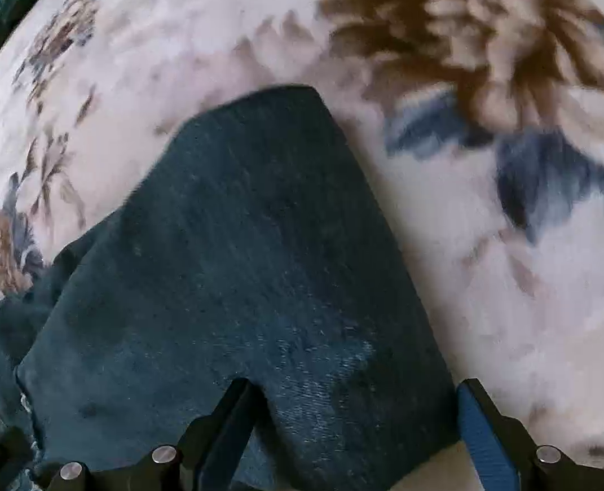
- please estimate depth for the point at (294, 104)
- 12.0 centimeters
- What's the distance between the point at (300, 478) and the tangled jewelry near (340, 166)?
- This photo doesn't show any tangled jewelry.
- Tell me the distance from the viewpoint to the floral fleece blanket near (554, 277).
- 9.8 centimeters
